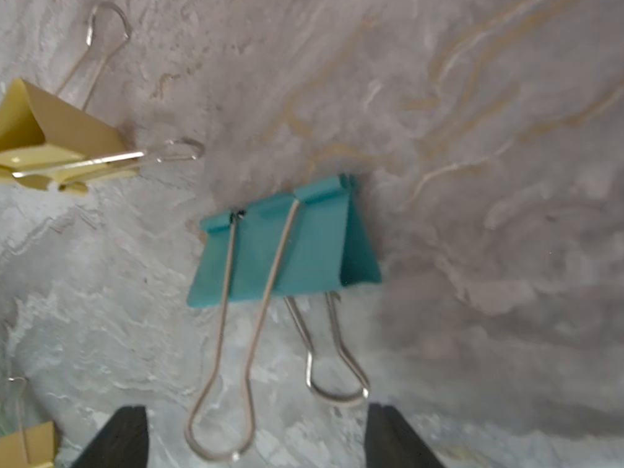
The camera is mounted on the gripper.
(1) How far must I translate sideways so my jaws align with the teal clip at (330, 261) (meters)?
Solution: 0.015 m right
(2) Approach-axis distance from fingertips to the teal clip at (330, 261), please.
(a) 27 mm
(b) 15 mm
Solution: (b) 15 mm
